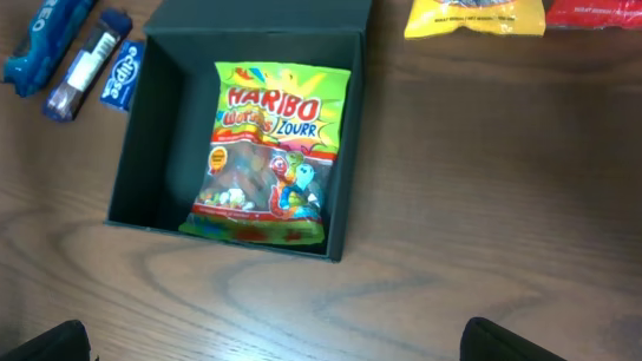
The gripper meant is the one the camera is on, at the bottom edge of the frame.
[INFO] left-right and up-down from the gripper axis to the yellow crinkled plastic packet (centimetres; count right and down as positive): [+19.6, -8.7]
[INFO] the Haribo bag near (276, 135) offset left or right of the gripper (centimetres; positive means right): +0.5
[INFO] jaw tip to the box near (297, 31) distance (centimetres): 28.2
[INFO] forward gap from the gripper tips along the gripper's pointing direction to the yellow crinkled plastic packet (centimetres): 29.4
[INFO] gripper advance to level with the Haribo bag near (276, 135) (centimetres): 29.2
